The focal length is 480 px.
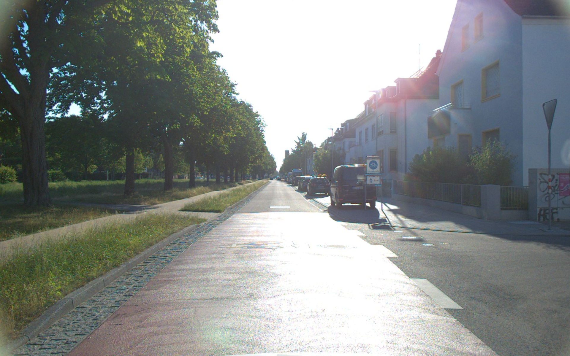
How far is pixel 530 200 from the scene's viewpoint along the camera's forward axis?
52.5 feet

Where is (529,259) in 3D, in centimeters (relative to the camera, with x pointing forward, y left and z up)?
(887, -443, -149)

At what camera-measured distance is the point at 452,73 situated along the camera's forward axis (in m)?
27.4

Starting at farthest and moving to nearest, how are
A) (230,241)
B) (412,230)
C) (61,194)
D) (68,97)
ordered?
(61,194) > (68,97) > (412,230) > (230,241)

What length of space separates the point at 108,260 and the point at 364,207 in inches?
640

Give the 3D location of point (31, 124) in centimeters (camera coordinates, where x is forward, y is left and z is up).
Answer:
(1597, 861, 162)

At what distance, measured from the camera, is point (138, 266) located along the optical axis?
7901mm

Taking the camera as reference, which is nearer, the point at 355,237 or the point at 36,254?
the point at 36,254

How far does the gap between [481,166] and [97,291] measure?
1428cm

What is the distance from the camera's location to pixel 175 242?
10.6m

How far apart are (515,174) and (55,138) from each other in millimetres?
21024

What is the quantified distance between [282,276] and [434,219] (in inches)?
410

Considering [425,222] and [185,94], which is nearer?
[425,222]

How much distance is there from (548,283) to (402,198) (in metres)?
20.0

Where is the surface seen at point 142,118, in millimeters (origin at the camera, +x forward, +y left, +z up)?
(25352, 7775, 2837)

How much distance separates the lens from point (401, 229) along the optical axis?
45.6ft

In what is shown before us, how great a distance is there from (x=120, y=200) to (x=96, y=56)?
7.38 meters

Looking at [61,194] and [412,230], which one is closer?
[412,230]

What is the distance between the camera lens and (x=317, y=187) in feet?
127

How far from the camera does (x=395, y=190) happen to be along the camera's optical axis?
29033mm

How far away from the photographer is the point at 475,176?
18508mm

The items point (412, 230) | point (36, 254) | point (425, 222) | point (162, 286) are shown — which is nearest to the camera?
point (162, 286)

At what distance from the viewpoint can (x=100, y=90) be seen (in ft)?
78.9
